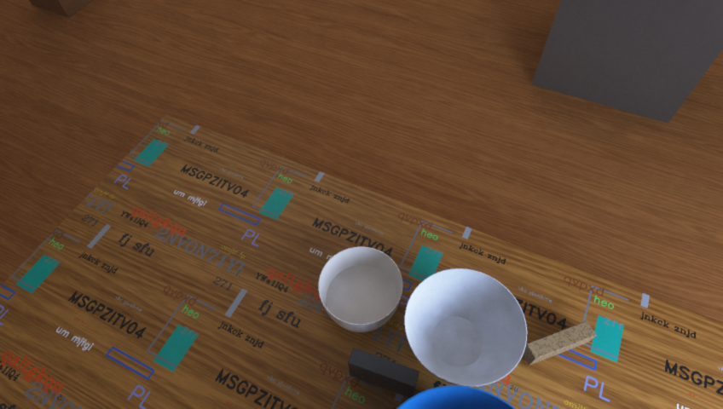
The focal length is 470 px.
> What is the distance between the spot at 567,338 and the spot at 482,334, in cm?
Roughly 12.9 cm.
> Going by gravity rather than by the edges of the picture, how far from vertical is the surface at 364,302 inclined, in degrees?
Roughly 90 deg.
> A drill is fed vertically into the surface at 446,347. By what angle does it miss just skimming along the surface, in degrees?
Roughly 90 deg.
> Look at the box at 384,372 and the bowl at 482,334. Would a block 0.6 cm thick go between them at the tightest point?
Yes.
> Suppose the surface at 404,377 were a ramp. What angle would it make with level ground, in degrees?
Roughly 1 deg.
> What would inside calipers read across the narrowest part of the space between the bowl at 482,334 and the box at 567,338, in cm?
Roughly 2.9 cm.
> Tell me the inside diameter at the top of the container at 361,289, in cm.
Roughly 13.6 cm.
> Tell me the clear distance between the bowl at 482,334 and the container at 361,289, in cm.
Roughly 2.2 cm.
